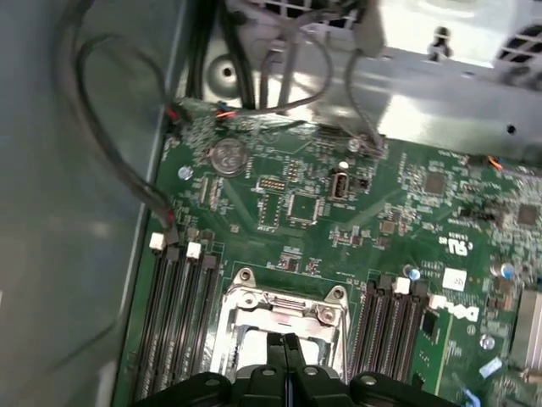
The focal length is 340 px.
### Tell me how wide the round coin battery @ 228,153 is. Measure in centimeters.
About 2.2 centimeters.

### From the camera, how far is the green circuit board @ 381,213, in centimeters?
About 19.8 centimeters.

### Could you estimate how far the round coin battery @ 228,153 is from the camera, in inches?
About 7.6 inches.

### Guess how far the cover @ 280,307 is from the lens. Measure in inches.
About 7.5 inches.

